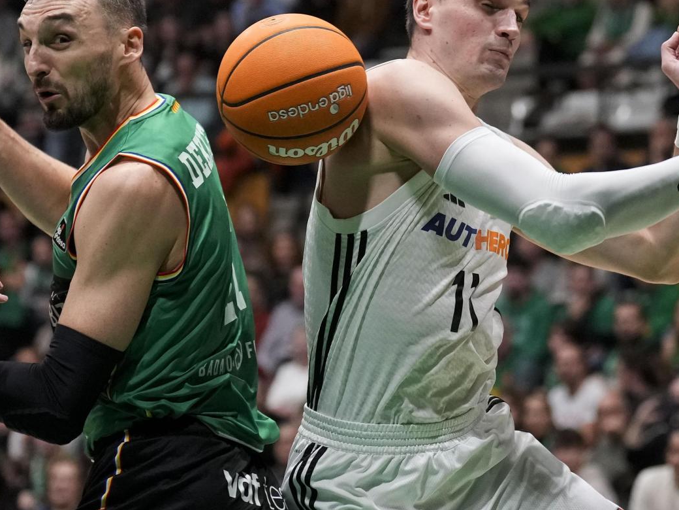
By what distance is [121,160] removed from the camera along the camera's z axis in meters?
4.03

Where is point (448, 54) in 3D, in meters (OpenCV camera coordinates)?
(0.33, -0.61, 4.31)

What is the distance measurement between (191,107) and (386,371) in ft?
35.1

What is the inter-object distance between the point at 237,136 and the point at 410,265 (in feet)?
2.07

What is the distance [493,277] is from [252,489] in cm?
95

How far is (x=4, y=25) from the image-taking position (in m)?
17.4

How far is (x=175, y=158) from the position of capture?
408 centimetres

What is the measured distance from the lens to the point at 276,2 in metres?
15.8

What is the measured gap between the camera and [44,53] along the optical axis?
4178 millimetres

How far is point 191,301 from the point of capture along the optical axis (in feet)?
13.3

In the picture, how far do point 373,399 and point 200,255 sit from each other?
662mm

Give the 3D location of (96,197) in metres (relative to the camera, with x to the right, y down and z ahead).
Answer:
(-0.67, -0.16, 3.95)

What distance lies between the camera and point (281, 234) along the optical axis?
1299 cm

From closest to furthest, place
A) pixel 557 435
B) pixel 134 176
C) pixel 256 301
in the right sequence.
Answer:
1. pixel 134 176
2. pixel 557 435
3. pixel 256 301

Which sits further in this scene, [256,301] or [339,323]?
[256,301]

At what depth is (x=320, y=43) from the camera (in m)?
4.09

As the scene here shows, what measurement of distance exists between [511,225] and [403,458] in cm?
75

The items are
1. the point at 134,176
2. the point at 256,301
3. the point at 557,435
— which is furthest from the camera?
the point at 256,301

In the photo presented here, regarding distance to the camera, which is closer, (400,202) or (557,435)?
(400,202)

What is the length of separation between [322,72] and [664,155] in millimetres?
7795

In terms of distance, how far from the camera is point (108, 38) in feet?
13.9

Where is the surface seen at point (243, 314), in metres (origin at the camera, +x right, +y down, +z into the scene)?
(-0.29, 0.18, 4.28)

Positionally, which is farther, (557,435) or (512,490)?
(557,435)
